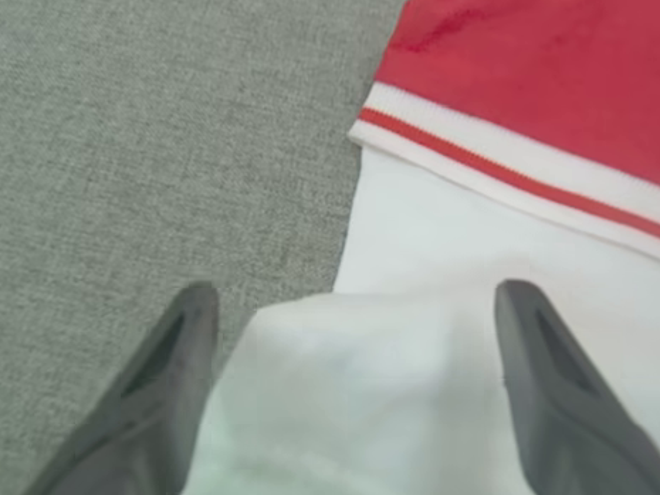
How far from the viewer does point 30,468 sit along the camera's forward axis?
4.69 inches

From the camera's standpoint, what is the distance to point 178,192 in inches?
6.20

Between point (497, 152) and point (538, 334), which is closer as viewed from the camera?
point (538, 334)

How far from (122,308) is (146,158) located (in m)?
0.04

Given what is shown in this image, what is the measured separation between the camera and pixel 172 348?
0.309 feet

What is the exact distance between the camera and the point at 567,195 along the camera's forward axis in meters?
0.16

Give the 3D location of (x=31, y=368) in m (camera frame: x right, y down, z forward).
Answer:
(-0.055, 0.023, 0.129)

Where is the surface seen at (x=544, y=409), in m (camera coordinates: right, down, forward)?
(0.027, 0.020, 0.082)

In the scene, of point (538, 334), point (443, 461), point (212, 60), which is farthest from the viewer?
point (212, 60)

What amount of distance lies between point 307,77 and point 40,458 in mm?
116

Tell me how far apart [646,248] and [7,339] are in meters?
0.13

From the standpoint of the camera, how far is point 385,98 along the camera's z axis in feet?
0.57

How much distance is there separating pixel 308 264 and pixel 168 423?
0.07 m

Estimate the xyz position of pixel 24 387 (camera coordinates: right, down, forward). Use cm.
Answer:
(-5.6, 2.6, 12.7)

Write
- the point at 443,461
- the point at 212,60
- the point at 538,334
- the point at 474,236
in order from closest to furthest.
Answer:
1. the point at 538,334
2. the point at 443,461
3. the point at 474,236
4. the point at 212,60

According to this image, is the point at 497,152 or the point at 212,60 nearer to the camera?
the point at 497,152

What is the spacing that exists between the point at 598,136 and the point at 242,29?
0.331ft

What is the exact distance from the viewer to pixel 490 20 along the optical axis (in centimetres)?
17.7

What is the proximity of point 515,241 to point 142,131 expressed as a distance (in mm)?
91

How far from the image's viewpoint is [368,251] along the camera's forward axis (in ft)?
0.51

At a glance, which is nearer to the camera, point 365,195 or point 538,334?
point 538,334

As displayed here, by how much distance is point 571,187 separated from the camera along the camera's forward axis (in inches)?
6.22

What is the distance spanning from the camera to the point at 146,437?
79 mm
